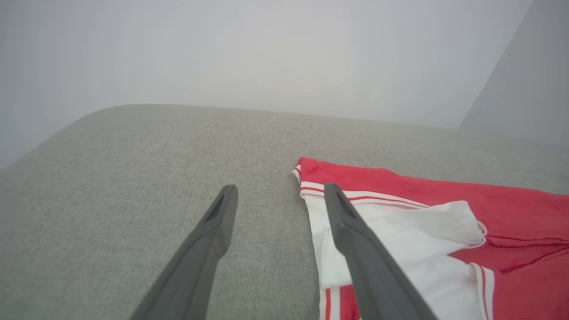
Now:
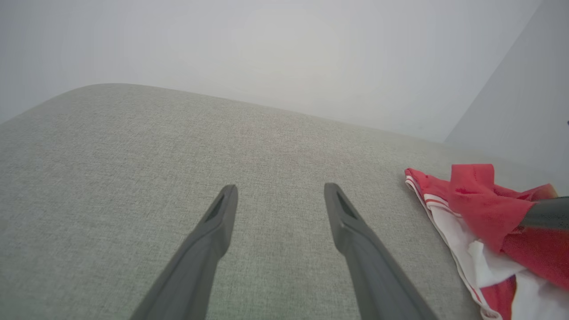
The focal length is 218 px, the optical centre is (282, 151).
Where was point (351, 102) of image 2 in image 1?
[359, 97]
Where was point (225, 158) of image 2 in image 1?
[237, 169]
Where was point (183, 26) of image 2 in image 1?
[184, 41]
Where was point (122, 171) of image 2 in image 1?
[138, 193]
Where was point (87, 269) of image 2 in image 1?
[113, 295]
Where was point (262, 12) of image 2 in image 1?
[259, 18]
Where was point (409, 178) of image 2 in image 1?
moved
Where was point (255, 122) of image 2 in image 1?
[263, 130]
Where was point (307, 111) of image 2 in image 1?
[314, 111]
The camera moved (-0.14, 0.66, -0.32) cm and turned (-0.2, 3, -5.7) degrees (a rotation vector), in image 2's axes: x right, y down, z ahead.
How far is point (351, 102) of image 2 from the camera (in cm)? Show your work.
Match in image 1: (359, 97)
Lens distortion: small
Without the rotation = (359, 97) rotated by (0.2, -3, 5.7) degrees = (351, 104)
Shift in y = 104 - 102 = 2 px, too small to triangulate
Depth ≈ 62.4 cm
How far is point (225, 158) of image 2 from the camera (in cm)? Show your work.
Match in image 1: (237, 169)
Lens distortion: small
Without the rotation = (237, 169) rotated by (0.2, -3, 5.7) degrees = (223, 163)
Shift in y = 163 - 158 = 5 px, too small to triangulate
Depth ≈ 25.3 cm
